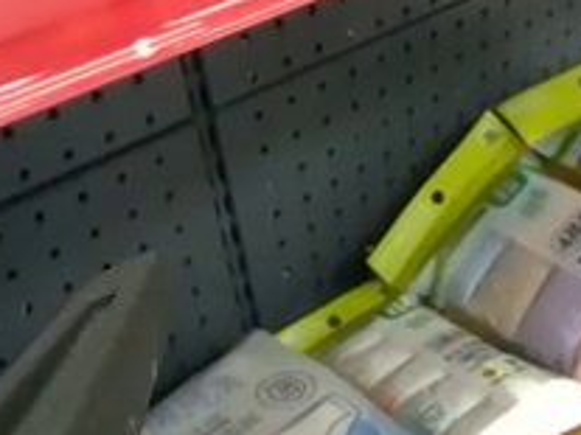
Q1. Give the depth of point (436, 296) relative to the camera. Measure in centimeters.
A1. Close to 64.8 cm.

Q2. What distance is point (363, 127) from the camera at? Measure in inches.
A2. Estimated at 25.4 in.

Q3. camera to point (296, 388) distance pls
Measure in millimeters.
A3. 566 mm or so.

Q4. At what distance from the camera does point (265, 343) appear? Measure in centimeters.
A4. The depth is 62.6 cm.

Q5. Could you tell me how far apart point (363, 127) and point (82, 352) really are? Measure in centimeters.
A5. approx 54.2 cm

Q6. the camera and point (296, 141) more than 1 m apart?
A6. No.

